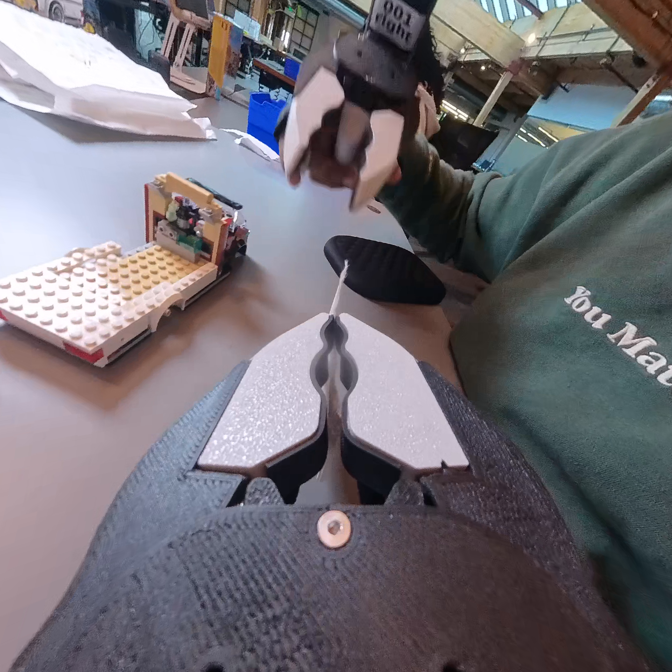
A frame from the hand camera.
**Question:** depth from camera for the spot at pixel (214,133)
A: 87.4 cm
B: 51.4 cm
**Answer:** B

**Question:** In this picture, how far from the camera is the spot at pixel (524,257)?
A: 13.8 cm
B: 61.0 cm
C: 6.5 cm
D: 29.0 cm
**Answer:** D

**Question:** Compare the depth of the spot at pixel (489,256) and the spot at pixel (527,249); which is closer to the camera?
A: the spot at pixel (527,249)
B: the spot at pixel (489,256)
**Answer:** A

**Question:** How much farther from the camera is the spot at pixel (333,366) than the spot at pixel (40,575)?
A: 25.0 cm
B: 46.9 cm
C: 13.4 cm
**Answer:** C

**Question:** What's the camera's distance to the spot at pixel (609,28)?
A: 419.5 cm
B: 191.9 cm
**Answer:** A

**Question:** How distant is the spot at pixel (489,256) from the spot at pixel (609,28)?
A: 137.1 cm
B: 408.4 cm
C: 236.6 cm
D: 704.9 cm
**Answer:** D

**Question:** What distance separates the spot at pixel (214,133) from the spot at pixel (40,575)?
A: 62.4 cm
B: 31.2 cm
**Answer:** A

